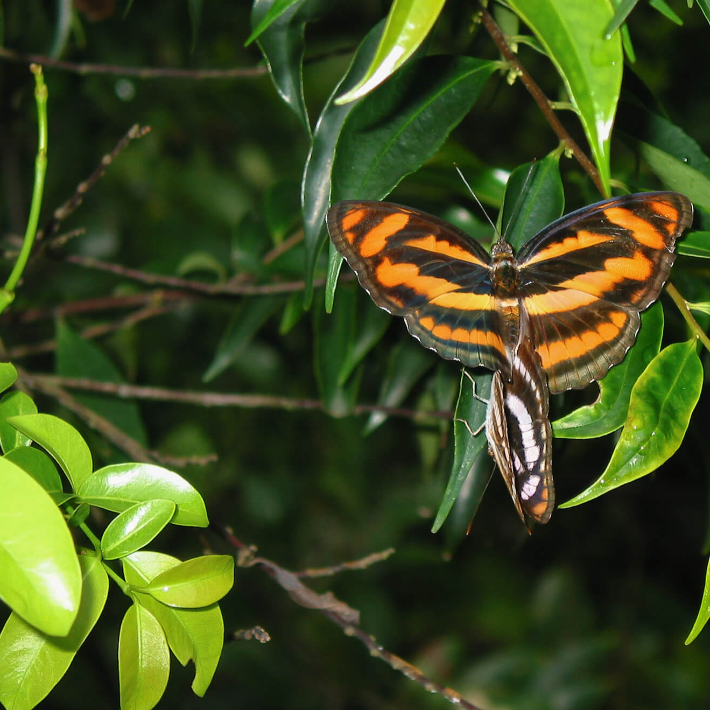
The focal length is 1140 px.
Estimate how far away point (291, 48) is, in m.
0.188
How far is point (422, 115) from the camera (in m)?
0.181
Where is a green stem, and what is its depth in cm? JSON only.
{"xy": [31, 230], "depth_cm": 18.4}
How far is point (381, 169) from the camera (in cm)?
17.7
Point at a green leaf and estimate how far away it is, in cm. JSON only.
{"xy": [327, 159], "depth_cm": 17.9}
